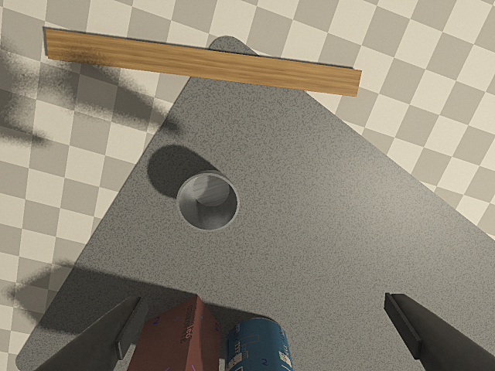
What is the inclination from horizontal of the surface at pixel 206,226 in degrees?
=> 81 deg
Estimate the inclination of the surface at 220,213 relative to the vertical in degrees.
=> 12 deg
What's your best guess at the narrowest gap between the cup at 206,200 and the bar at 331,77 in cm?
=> 7.2 centimetres
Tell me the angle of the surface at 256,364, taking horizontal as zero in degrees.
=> 90 deg
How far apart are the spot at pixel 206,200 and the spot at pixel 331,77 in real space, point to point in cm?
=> 14.5 centimetres
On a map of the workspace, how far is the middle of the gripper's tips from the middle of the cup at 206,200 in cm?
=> 3.2 centimetres
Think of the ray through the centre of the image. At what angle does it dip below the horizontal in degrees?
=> 72 deg
